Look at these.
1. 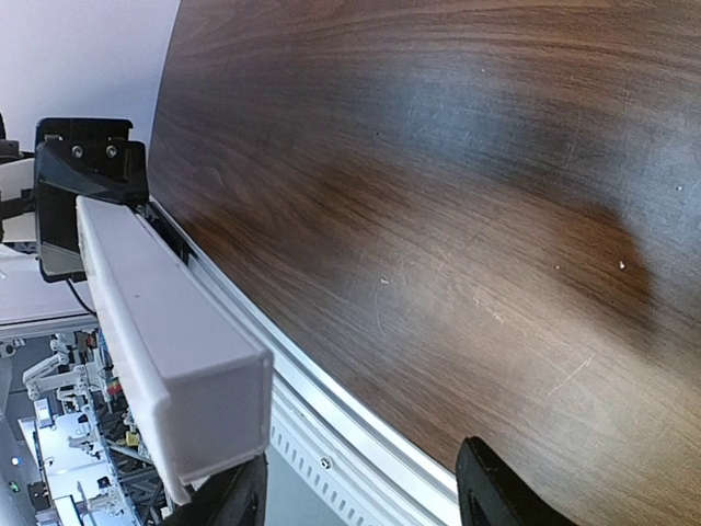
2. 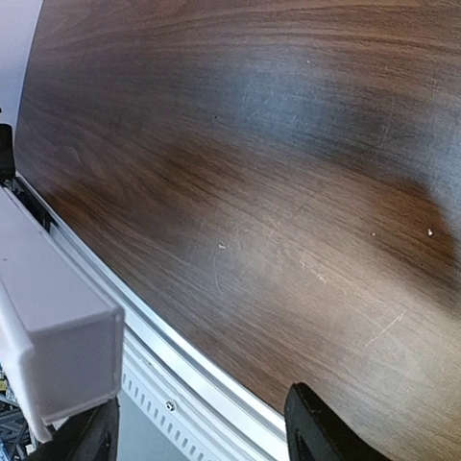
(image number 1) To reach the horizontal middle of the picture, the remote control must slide right.
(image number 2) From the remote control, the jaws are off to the right as seen in the photo.
